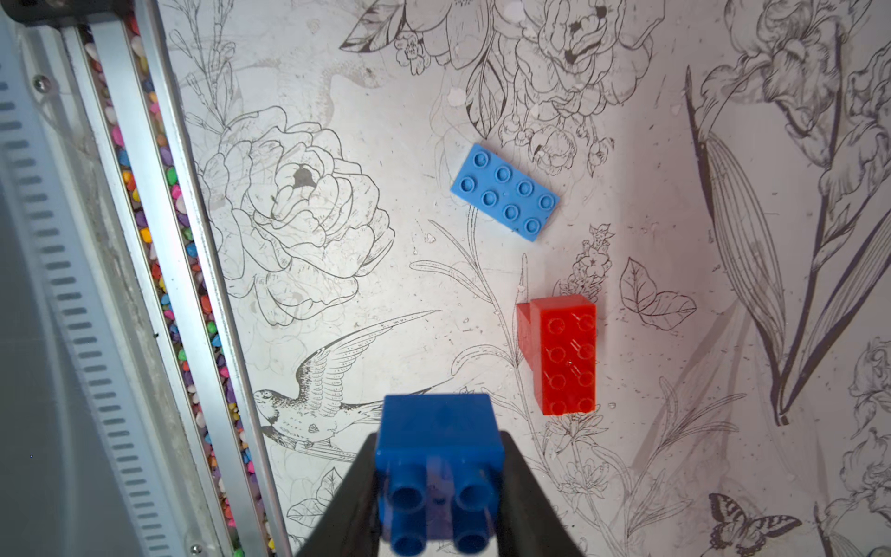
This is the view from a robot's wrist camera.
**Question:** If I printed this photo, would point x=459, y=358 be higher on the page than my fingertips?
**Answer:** yep

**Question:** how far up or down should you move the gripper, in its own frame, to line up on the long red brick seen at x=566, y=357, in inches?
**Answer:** 1.3 in down

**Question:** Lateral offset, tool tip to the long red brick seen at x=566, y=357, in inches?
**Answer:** 2.8 in to the right

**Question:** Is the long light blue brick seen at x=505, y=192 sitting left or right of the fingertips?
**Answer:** right

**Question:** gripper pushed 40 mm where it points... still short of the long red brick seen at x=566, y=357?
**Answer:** yep

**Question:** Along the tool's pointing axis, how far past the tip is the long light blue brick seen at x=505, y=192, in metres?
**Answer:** 0.136 m

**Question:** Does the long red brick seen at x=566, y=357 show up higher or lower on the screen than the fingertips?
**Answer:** higher

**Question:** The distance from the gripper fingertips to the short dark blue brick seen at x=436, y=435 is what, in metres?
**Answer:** 0.019 m

